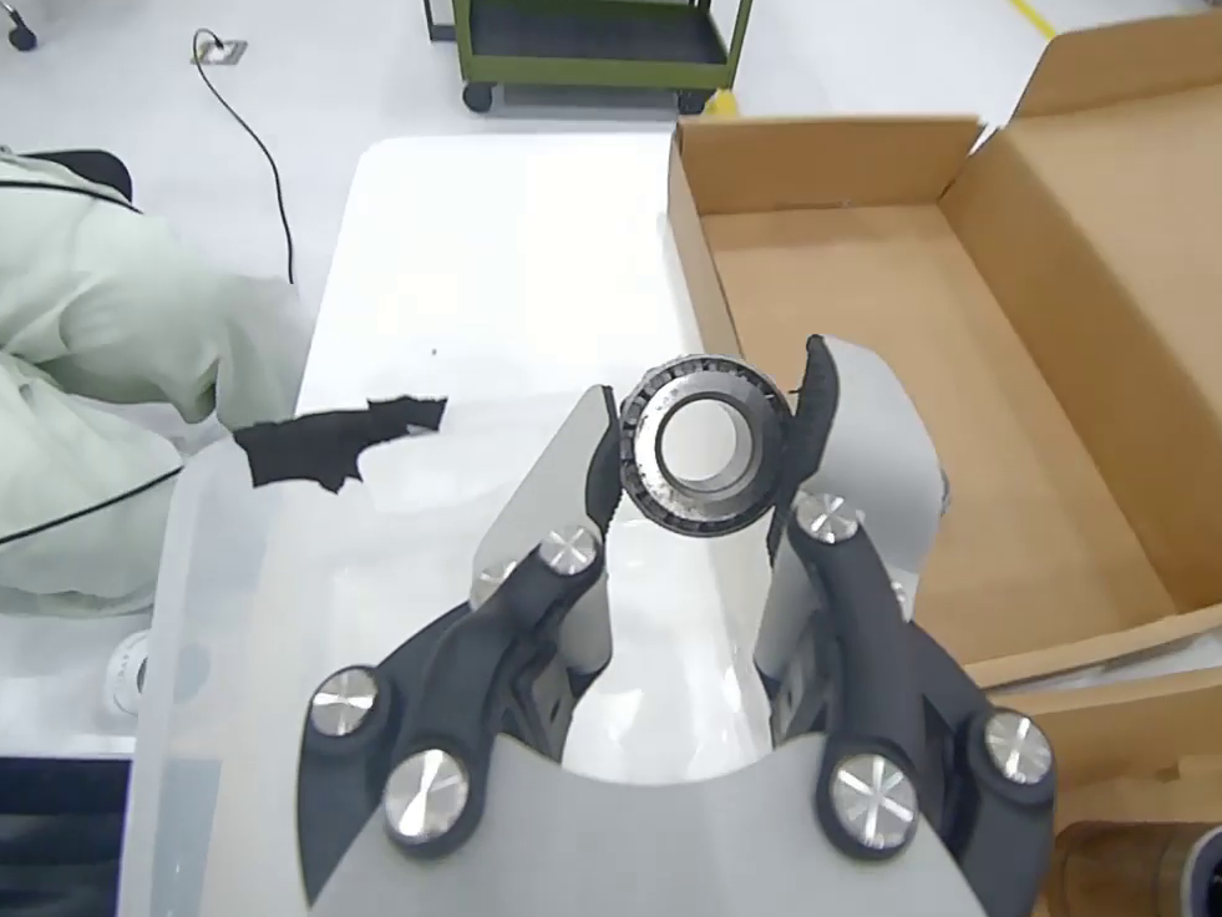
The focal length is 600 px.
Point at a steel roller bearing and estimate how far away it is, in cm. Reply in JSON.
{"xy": [731, 497], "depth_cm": 12.5}
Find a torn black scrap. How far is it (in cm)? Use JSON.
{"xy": [317, 447], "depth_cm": 19.6}
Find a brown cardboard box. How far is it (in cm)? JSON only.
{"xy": [1186, 333], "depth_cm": 28.4}
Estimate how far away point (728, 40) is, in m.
1.449
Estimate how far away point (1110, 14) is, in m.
2.209
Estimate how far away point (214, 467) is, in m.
0.186
